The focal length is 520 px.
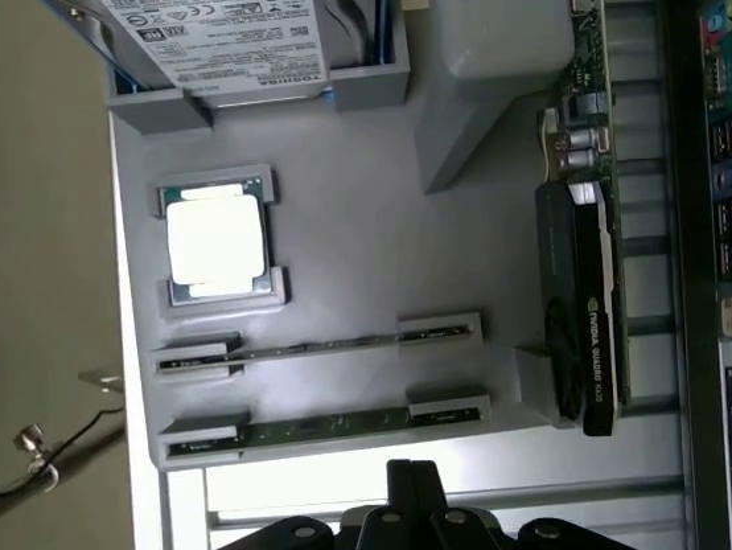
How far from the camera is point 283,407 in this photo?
24.6cm

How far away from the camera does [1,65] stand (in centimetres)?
116.7

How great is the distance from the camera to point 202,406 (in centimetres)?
24.6

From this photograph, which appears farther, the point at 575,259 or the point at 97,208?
the point at 97,208

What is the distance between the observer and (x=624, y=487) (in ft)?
0.819

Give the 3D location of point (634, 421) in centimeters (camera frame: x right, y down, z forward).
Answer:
(13.2, 7.2, 25.1)

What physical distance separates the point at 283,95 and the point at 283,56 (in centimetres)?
3.8

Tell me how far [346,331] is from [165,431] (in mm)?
92

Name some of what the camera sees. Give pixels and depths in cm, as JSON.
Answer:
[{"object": "square processor chip", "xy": [216, 243], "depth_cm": 23.6}, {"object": "ram", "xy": [333, 423], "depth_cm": 23.4}, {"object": "hard drive", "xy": [237, 17], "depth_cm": 17.1}, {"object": "black graphics card", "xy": [585, 303], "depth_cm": 17.5}, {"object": "grey tray", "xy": [346, 222], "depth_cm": 24.9}]

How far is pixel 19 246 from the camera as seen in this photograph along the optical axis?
1.141m

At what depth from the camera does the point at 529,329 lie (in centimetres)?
24.6

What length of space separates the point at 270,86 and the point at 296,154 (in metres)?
0.035

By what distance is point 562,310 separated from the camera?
0.193 meters

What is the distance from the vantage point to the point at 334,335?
0.247 meters

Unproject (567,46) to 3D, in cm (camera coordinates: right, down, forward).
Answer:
(4.4, -5.0, 11.2)

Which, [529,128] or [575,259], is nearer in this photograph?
[575,259]

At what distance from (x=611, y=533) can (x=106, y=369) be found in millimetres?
1107

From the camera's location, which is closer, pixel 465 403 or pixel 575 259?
pixel 575 259
